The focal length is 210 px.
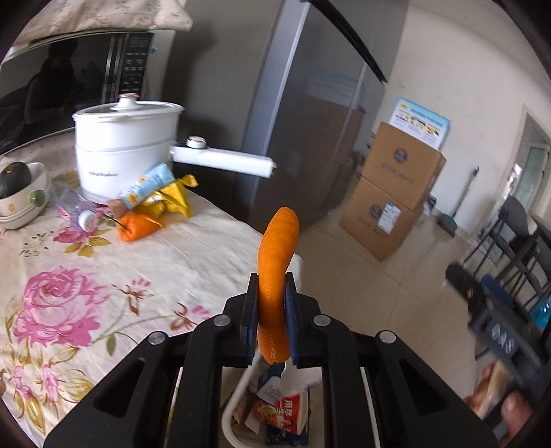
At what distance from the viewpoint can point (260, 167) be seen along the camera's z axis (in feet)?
1.310

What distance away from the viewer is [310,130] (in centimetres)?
52.3

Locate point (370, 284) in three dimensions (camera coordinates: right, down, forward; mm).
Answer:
(421, 238, 803)

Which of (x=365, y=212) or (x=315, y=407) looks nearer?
(x=315, y=407)

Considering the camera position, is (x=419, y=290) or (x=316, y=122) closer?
(x=316, y=122)

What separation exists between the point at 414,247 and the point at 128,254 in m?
1.487

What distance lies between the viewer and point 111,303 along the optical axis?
0.616 feet

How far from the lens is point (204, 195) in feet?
2.044

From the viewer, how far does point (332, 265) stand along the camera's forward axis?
838 mm

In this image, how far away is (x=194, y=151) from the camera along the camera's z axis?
14.24 inches

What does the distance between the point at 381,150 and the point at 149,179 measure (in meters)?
0.946

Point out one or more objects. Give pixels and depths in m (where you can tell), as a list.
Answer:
- white cap (87, 222)
- pale blue carton (148, 186): 0.285 m
- long handle (229, 161): 0.386 m
- black microwave (69, 82)
- yellow wrapper (172, 199): 0.313 m
- dark green squash (14, 175)

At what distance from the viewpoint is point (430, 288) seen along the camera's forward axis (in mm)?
873

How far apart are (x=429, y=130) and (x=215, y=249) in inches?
36.78

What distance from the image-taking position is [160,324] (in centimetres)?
19.4

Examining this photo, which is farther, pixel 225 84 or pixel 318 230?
pixel 318 230

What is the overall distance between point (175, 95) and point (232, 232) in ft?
1.982

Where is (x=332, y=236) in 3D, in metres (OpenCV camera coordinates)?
(0.299, 0.043, 1.006)
